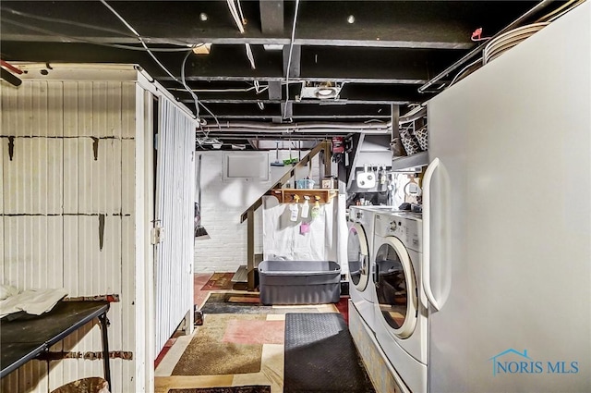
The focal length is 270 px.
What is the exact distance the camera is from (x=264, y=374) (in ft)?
6.54

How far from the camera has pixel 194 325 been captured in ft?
8.82

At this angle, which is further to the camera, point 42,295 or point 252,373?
point 252,373

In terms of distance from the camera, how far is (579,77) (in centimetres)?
57

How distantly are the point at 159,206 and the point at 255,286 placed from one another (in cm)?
232

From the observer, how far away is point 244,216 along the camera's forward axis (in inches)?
150

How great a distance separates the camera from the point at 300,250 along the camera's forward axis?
3713 millimetres

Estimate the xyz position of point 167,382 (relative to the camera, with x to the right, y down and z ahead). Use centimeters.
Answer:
(-90, 130, 191)

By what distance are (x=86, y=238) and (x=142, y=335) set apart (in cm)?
64

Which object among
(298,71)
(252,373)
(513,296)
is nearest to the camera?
(513,296)

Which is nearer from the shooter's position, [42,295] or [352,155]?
[42,295]

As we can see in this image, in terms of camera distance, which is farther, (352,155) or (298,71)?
(352,155)

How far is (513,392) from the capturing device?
0.73 metres

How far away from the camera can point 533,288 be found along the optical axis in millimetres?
673

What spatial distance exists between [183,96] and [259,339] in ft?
7.20

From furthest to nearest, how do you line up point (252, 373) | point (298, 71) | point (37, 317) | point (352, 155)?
point (352, 155) > point (252, 373) > point (298, 71) > point (37, 317)

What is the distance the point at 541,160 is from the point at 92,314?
1859 mm

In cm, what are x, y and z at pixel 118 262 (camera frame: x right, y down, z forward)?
(-98, 36, 150)

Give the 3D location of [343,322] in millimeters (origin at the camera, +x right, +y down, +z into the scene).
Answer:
(499, 1292, 2801)

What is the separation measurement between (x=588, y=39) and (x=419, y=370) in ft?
4.30

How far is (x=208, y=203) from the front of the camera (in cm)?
445

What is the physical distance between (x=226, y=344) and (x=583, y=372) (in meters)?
2.38

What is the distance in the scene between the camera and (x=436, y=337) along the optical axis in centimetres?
113
